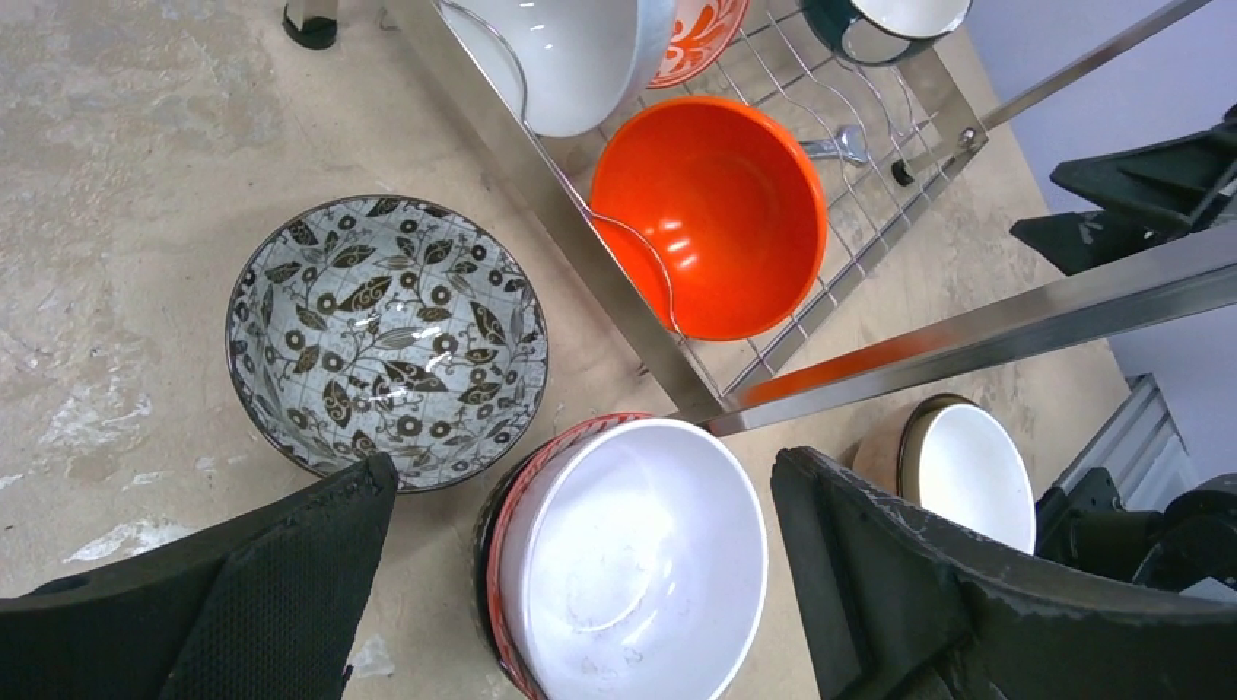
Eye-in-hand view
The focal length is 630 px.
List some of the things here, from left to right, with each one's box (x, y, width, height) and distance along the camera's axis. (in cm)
1. patterned ceramic bowl: [226, 197, 322, 296], 28.3 cm
2. metal dish rack: [385, 0, 852, 435], 56.5 cm
3. white bowl: [442, 0, 233, 137], 29.0 cm
4. white bowl: [500, 419, 267, 281], 27.0 cm
5. orange bowl: [591, 98, 235, 243], 29.6 cm
6. metal spoon: [799, 125, 72, 41], 51.2 cm
7. white bowl: [903, 404, 133, 149], 41.3 cm

